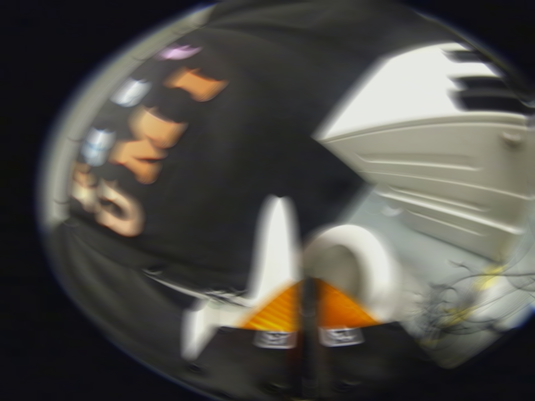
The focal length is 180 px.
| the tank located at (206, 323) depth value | 42.3 centimeters |
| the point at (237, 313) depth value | 52.9 centimeters |
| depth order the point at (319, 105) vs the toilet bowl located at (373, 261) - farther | the point at (319, 105) |
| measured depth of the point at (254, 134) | 97.3 centimeters |
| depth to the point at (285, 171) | 108.1 centimeters |
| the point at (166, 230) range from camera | 106.4 centimeters |
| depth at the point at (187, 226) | 108.4 centimeters |
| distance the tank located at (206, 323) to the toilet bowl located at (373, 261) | 52.8 centimeters |
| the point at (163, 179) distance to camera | 95.5 centimeters |
